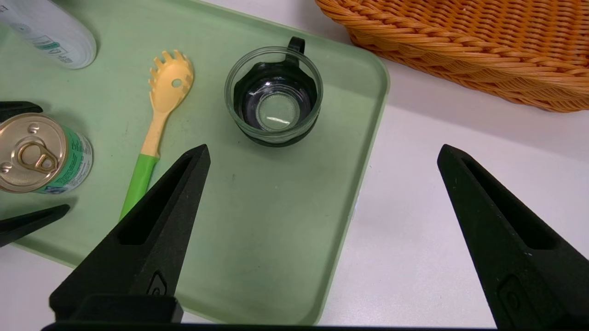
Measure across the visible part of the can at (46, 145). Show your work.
True size ≈ 6.3 cm
Opposite edges: (46, 116), (46, 193)
Apparent size = 193 − 116 = 77 px
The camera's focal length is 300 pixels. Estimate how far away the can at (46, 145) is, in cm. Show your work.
Depth = focal length × true size / apparent size = 300 × 6.3 / 77 = 24.5 cm
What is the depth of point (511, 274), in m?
0.07
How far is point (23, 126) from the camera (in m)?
0.24
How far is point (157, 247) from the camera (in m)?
0.07
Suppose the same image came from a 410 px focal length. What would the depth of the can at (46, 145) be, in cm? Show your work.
Depth = focal length × true size / apparent size = 410 × 6.3 / 77 = 33.5 cm
